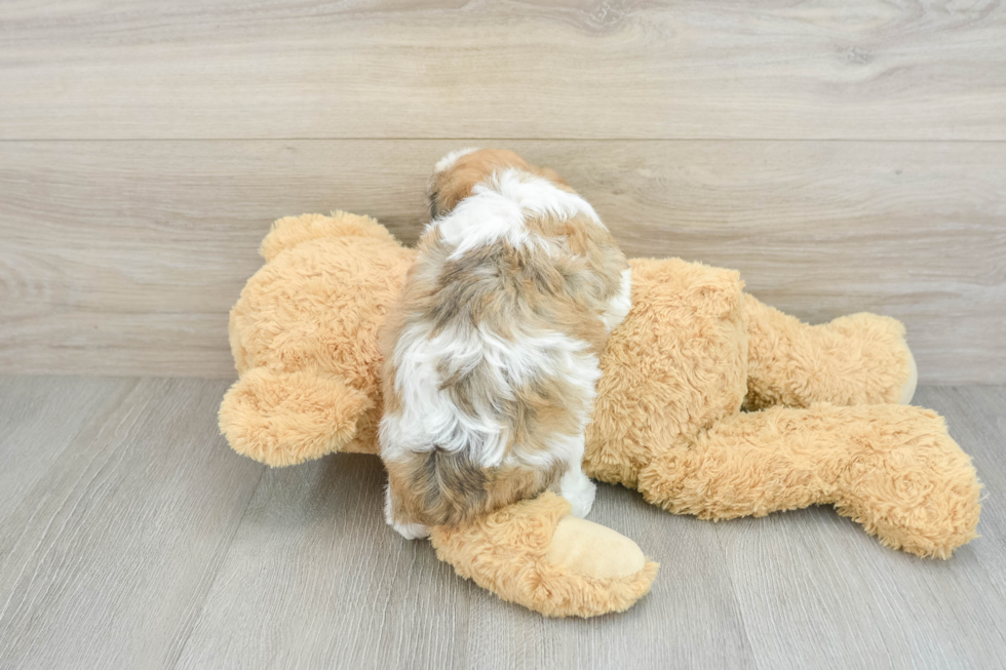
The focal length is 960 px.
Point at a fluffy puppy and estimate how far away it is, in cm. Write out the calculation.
Location: (496, 344)
Edges: (456, 522), (530, 165)
Size in pixels = √((530 − 456)² + (522 − 165)²) = 365 px
Physical size ≈ 23.5 cm
Distance = focal length × physical size ÷ size in pixels = 960 × 23.5 ÷ 365 = 61.8 cm
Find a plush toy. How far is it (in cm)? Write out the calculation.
Location: (635, 412)
Edges: (235, 356), (974, 474)
Size in pixels = √((974 − 235)² + (474 − 356)²) = 748 px
Physical size ≈ 54.2 cm
Distance = focal length × physical size ÷ size in pixels = 960 × 54.2 ÷ 748 = 69.6 cm
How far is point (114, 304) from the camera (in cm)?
89.2
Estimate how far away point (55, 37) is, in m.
0.77
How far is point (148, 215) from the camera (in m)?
0.84
